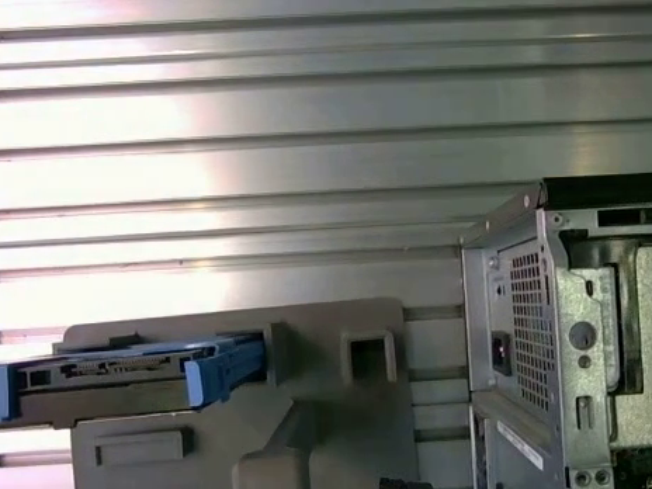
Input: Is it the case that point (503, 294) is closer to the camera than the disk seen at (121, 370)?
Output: No.
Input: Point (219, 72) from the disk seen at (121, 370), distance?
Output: 24 centimetres.
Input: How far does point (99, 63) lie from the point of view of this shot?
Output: 39 centimetres.
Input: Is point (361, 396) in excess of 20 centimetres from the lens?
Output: Yes.
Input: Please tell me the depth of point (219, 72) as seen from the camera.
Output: 39 centimetres.
